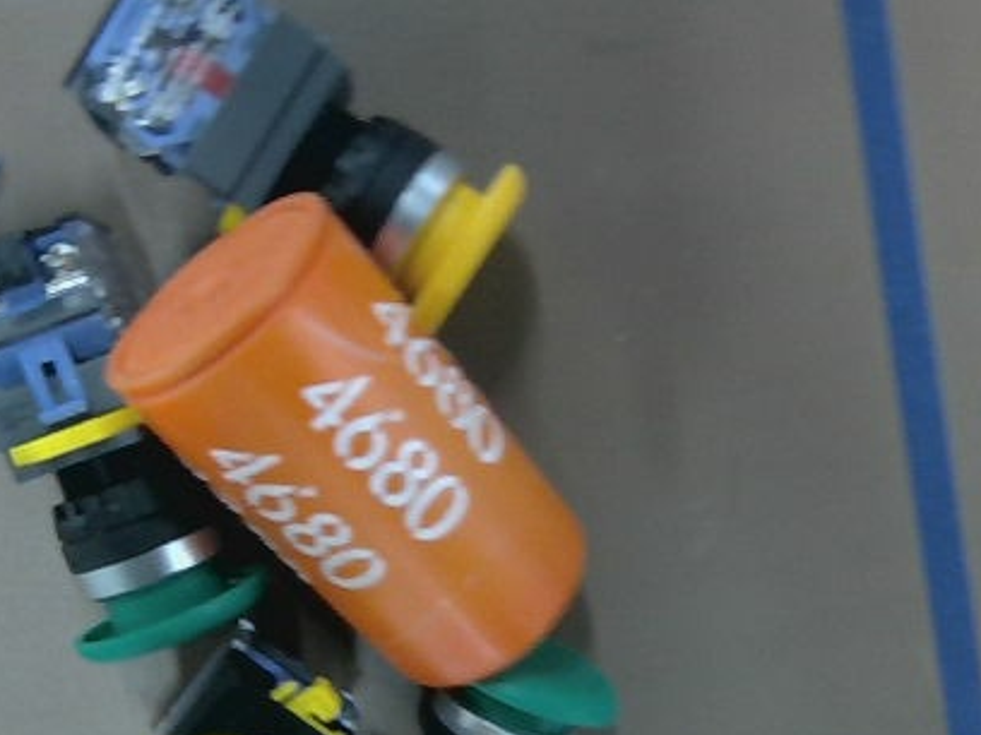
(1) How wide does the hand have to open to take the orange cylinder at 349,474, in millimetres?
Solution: 43 mm
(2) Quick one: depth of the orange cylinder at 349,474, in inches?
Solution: 6.8 in
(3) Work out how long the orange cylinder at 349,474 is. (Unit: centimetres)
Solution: 8.9 cm
